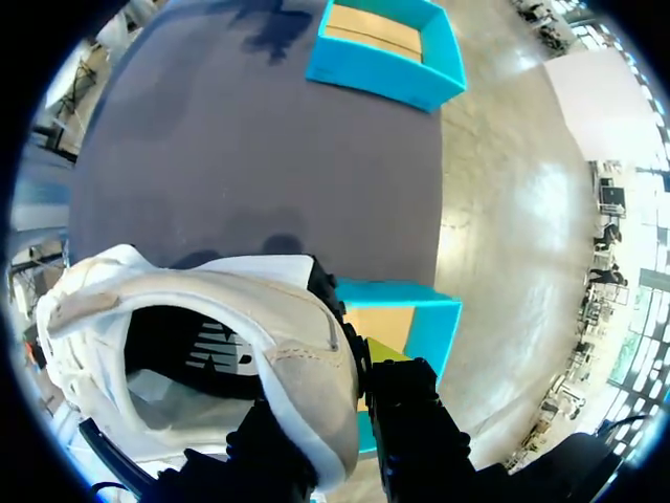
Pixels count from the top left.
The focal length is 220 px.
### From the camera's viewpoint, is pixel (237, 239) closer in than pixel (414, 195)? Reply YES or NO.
YES.

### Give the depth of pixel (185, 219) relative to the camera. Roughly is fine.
0.32 m.

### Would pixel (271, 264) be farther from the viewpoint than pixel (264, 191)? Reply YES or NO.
NO.

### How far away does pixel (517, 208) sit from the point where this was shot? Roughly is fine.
1.70 m.

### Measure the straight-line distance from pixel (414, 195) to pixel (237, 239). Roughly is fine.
0.36 m.

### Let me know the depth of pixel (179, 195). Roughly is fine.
0.31 m.

